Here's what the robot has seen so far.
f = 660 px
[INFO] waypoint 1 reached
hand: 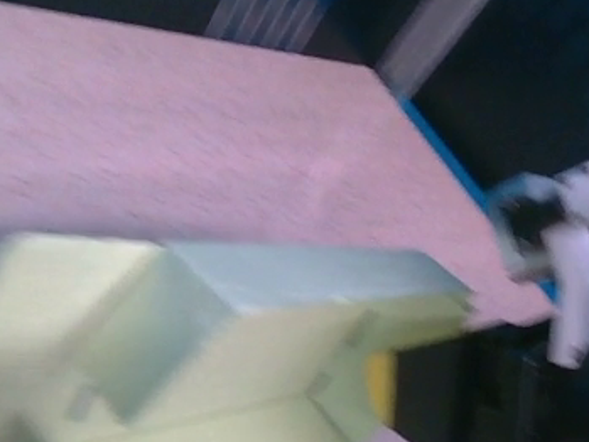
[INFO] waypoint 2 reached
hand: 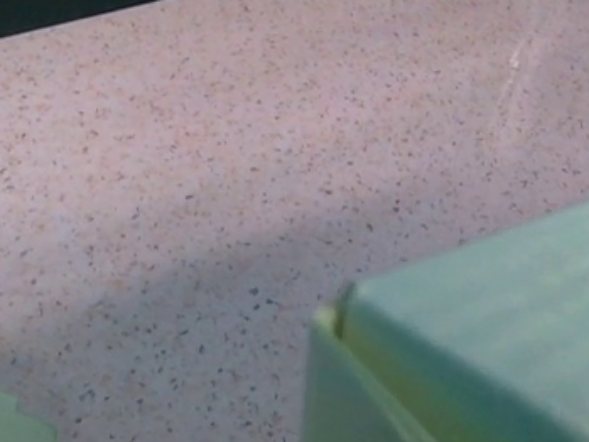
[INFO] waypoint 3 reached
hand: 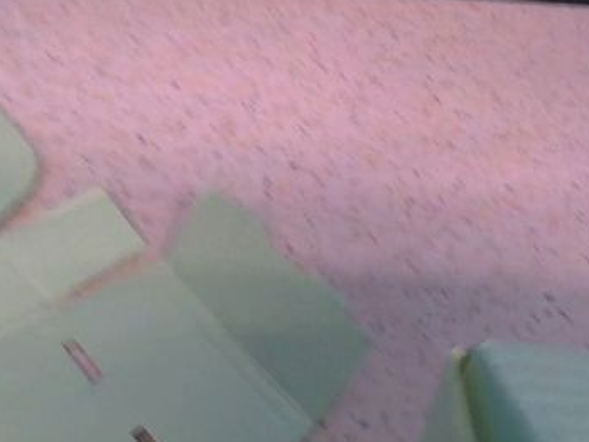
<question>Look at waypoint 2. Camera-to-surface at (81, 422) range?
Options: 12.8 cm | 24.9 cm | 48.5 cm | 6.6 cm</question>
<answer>24.9 cm</answer>
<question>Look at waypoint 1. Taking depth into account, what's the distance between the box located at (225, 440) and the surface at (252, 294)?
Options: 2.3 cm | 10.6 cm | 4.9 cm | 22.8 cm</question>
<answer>10.6 cm</answer>
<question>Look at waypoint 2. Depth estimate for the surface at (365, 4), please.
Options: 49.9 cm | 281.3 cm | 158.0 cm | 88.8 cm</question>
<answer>49.9 cm</answer>
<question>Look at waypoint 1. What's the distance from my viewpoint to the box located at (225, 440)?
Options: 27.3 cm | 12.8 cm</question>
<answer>27.3 cm</answer>
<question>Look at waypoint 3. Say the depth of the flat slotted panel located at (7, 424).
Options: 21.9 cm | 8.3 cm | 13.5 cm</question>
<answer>21.9 cm</answer>
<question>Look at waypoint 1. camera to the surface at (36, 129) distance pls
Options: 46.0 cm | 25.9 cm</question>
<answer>46.0 cm</answer>
